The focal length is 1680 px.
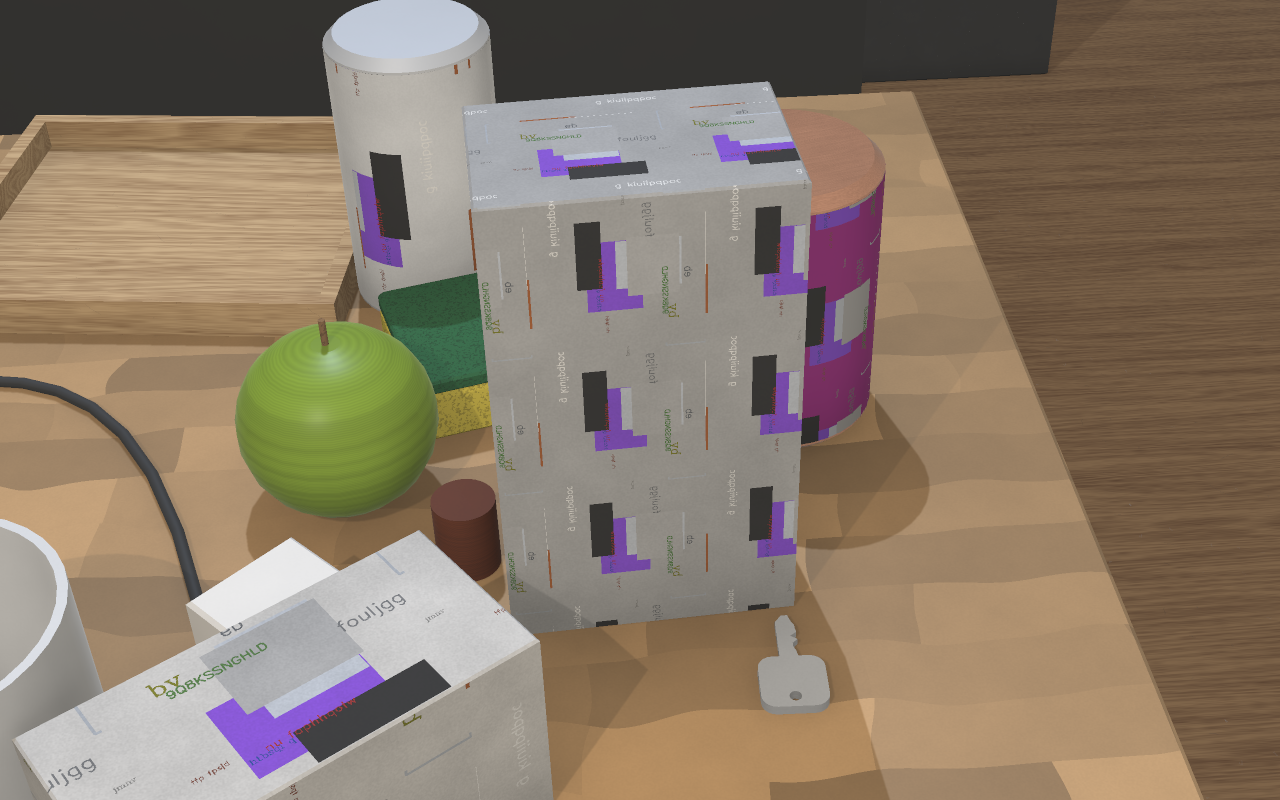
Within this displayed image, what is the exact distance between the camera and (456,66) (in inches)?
25.52

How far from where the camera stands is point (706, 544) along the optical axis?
0.550m

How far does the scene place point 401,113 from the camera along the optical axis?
651 mm

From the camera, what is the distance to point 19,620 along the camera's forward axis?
1.689 feet

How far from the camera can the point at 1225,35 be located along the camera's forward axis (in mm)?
3050

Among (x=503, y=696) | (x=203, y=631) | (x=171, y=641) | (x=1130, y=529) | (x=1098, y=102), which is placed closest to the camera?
(x=503, y=696)

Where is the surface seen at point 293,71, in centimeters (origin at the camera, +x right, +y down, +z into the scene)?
(-21.9, -20.8, 106.4)

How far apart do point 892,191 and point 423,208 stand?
238 millimetres

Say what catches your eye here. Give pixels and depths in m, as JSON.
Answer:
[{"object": "can", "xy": [407, 136], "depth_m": 0.657}, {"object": "box", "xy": [643, 349], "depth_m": 0.500}]

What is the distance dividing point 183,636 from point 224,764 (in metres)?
0.145

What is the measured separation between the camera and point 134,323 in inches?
27.94

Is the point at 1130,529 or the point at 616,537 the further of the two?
the point at 1130,529

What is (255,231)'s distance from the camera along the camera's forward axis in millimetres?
773

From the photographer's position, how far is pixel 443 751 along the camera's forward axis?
0.461 metres

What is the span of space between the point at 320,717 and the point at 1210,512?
1.745 m

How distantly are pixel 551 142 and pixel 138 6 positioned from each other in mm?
630

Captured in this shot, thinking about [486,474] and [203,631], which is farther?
[486,474]

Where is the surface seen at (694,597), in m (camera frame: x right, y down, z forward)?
(0.018, 0.066, 0.564)
